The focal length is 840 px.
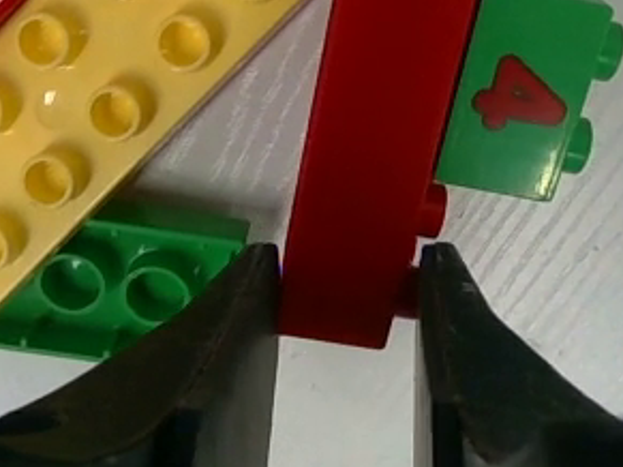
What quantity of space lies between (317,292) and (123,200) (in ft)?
0.16

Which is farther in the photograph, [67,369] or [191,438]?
[67,369]

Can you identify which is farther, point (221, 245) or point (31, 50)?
point (221, 245)

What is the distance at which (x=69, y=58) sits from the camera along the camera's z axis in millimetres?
135

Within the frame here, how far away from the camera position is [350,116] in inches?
4.77

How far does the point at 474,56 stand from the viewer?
117 mm

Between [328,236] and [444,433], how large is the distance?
61 millimetres

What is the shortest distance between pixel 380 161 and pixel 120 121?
0.04m

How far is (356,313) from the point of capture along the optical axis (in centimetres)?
13.6

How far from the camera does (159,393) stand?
0.09m

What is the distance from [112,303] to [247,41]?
0.204 ft

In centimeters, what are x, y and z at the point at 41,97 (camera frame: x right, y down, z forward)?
(-4.4, -2.2, 13.8)

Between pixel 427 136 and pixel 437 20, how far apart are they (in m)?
0.02

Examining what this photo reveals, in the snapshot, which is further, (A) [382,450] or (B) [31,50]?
(A) [382,450]

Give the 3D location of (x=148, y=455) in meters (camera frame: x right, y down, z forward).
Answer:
(-0.012, 0.017, 0.066)

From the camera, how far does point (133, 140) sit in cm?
14.1

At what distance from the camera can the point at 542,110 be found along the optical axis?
120mm

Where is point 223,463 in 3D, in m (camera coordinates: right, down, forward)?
(-0.009, 0.025, 0.095)

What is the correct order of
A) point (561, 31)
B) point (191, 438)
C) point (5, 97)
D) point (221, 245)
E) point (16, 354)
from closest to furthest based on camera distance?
point (191, 438)
point (561, 31)
point (5, 97)
point (221, 245)
point (16, 354)

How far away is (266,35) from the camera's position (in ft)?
0.45

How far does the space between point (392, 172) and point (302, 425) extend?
8.3cm

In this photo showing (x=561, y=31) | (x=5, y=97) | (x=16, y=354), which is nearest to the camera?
(x=561, y=31)

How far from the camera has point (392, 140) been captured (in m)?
0.12
